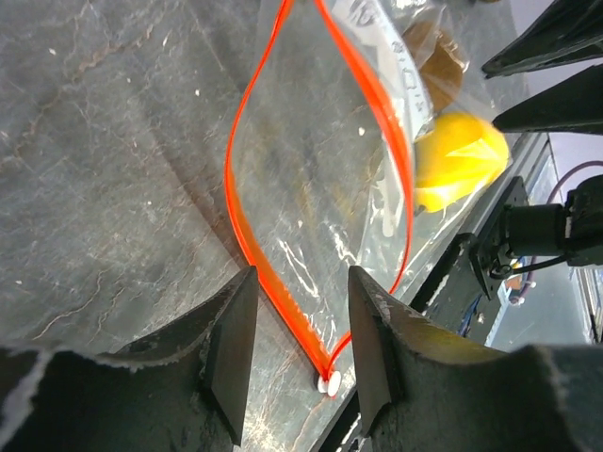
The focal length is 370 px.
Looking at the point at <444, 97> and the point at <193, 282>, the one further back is the point at <444, 97>.
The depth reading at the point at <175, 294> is 7.0 inches.
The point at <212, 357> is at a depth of 3.0 inches.
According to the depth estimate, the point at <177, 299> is 7.0 inches from the camera.
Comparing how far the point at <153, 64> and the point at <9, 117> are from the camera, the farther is the point at <153, 64>.
